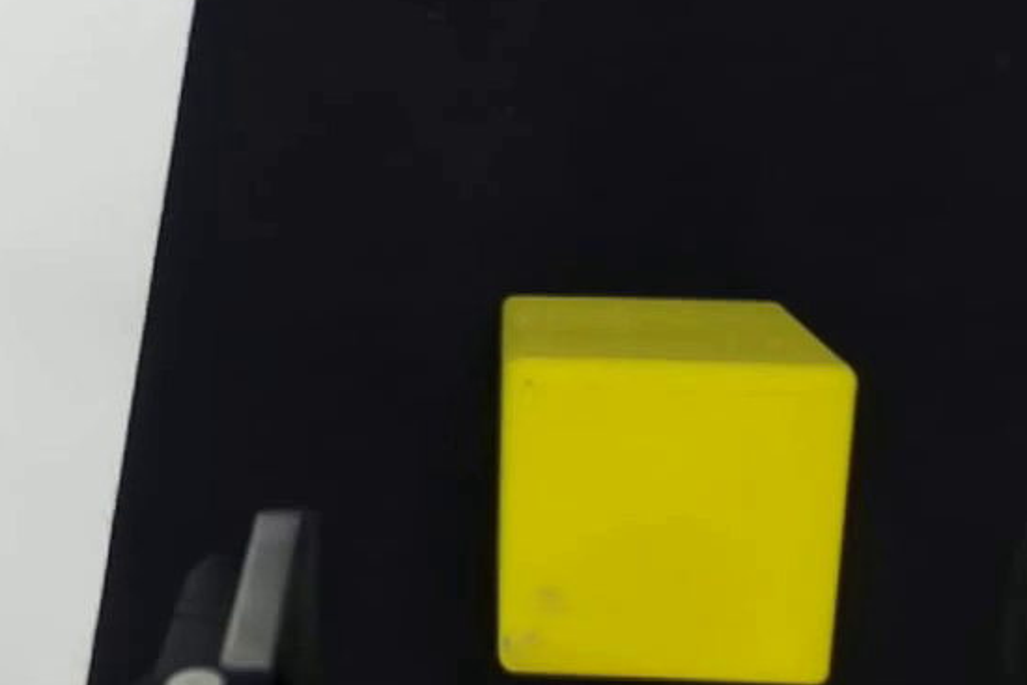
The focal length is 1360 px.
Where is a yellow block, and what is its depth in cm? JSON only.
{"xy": [680, 402], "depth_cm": 19.7}
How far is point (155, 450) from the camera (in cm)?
26.0
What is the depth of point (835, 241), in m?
0.242
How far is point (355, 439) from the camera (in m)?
0.256
